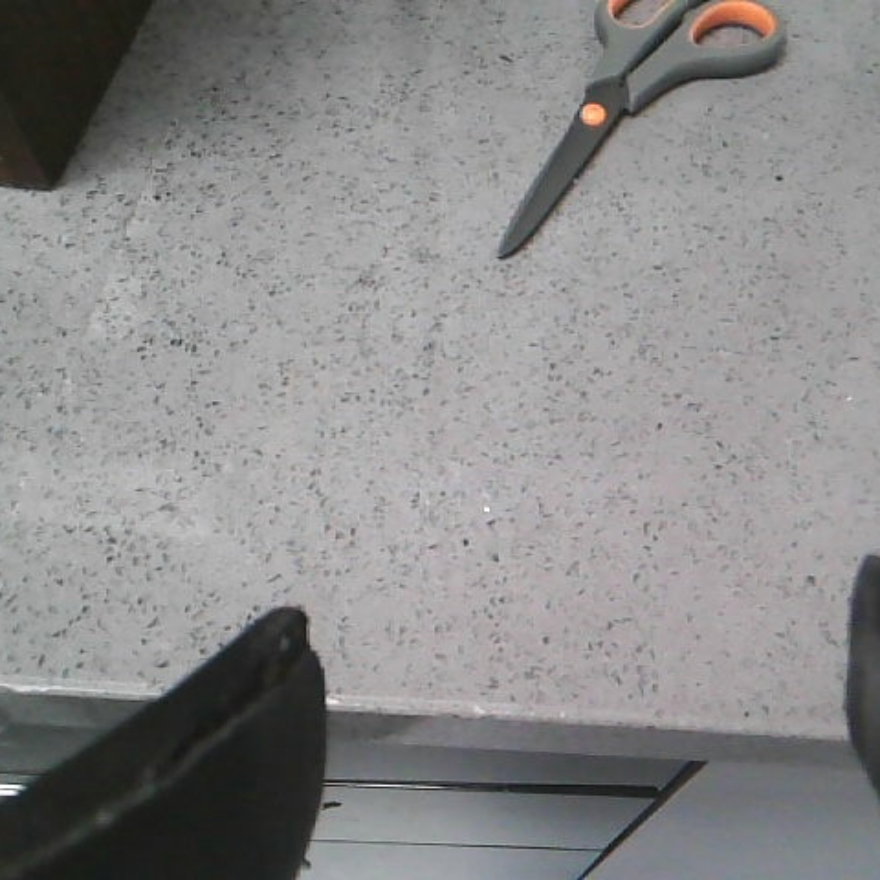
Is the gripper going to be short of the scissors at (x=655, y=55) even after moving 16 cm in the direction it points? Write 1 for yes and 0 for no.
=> 1
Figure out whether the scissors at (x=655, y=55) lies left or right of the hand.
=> Should be right.
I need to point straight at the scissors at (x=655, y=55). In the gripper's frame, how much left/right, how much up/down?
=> The gripper should go 2.9 cm to the right and 8.0 cm up.
